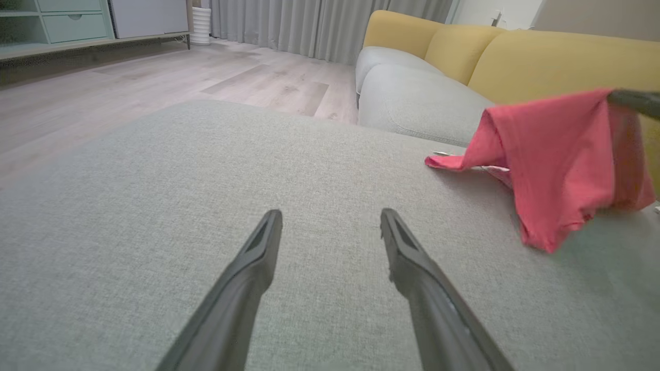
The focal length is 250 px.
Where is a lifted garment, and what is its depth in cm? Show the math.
Position in the image: (557, 155)
Edges: (515, 105), (575, 230)
Size in pixels = √((575 - 515)² + (230 - 105)²) = 139 px
Actual size ≈ 13.5 cm
Distance = focal length · actual size / size in pixels = 250 · 13.5 / 139 = 24.3 cm
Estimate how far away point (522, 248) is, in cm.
24.3
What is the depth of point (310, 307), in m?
0.172
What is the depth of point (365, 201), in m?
0.259
